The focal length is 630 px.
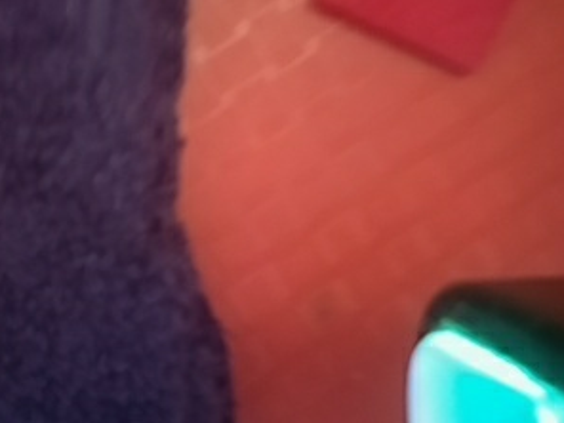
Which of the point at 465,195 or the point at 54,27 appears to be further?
the point at 465,195

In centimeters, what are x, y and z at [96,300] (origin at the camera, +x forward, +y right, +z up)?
(8.1, -2.4, -1.2)

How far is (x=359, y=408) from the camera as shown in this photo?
0.103 metres

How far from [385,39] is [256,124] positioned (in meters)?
0.026

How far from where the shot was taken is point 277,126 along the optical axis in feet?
0.324

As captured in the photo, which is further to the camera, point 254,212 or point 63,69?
point 254,212

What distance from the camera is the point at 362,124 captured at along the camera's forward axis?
10.3 cm

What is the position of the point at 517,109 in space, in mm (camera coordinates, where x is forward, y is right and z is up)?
(110, 40, 17)

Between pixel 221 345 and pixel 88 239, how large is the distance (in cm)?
2.4

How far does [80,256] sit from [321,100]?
0.148ft

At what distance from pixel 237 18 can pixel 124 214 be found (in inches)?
1.47

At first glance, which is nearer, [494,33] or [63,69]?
[63,69]

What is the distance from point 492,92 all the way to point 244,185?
0.045m

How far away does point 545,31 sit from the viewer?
0.366ft

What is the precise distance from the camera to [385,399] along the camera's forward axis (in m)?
0.104

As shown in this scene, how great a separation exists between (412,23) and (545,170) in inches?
1.35

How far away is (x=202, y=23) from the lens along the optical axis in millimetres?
95

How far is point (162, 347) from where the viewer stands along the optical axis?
8.3 centimetres

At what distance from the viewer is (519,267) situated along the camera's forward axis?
4.33 inches

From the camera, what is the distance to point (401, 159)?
4.11 inches

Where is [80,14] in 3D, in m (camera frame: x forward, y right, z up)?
(0.077, -0.026, 0.025)
